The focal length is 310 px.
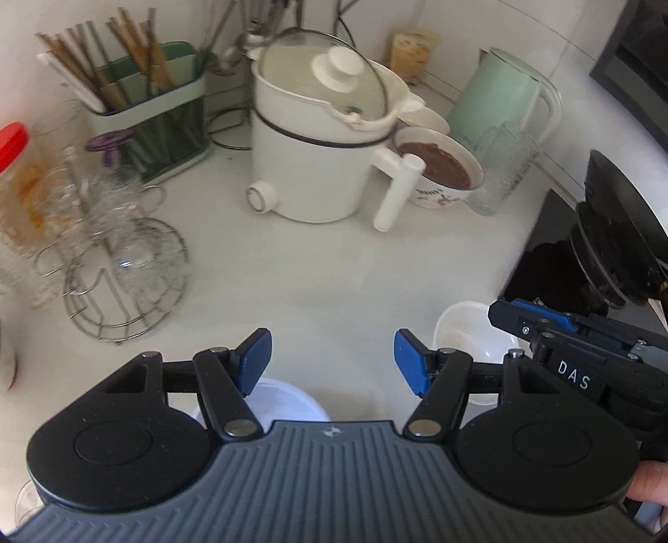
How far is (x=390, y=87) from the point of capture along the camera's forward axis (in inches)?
13.45

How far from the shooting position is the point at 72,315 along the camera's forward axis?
25.9cm

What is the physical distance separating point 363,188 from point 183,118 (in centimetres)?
26.2

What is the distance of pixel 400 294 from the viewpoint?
0.37 m

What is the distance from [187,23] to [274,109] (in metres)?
0.26

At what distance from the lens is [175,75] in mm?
308

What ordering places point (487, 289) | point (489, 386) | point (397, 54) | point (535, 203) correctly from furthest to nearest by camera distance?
1. point (397, 54)
2. point (535, 203)
3. point (487, 289)
4. point (489, 386)

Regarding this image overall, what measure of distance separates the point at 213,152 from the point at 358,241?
0.27m

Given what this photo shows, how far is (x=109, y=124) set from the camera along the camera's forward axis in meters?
0.26

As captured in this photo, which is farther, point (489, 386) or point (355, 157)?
point (355, 157)

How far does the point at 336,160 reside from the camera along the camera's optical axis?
1.023 ft

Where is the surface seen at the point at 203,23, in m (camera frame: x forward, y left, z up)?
(0.336, 0.196, 0.359)

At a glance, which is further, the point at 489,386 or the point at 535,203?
the point at 535,203

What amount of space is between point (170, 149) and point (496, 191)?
0.50 m

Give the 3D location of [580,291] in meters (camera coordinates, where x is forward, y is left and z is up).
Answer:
(0.433, -0.443, -0.052)

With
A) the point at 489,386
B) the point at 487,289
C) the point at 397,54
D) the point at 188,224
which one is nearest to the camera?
the point at 489,386

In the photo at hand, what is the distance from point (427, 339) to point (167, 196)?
38.3 cm

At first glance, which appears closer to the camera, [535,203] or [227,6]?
[227,6]

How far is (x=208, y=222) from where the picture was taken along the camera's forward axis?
0.37 meters

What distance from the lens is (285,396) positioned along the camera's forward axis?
0.817ft

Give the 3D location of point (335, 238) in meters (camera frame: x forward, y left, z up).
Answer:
(0.399, -0.002, 0.031)

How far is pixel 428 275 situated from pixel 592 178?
0.34m

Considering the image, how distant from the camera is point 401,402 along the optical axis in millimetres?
296
